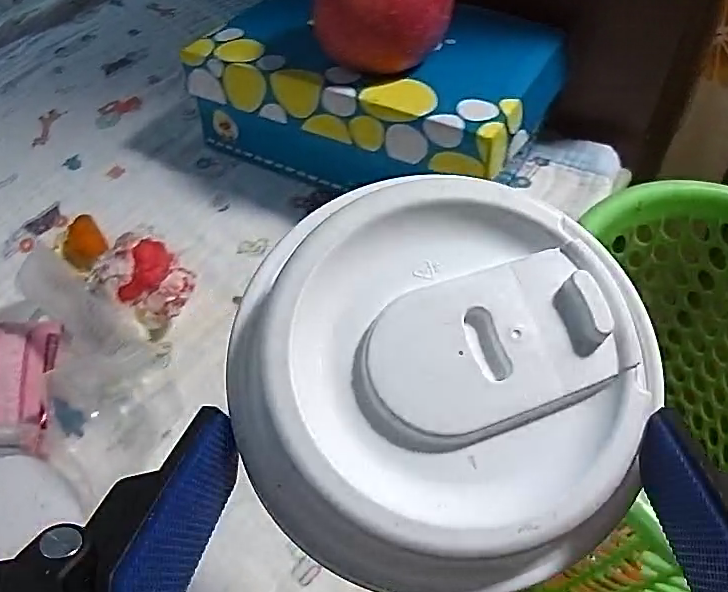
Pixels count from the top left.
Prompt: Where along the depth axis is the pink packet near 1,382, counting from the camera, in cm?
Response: 28.6cm.

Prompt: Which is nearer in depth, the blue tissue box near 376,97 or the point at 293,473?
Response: The point at 293,473.

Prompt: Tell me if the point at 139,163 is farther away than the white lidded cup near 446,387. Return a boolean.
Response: True

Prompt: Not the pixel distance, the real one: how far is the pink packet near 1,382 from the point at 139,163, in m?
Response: 0.206m.

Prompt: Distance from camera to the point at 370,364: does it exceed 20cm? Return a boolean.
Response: False

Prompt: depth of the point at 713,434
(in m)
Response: 0.448m.

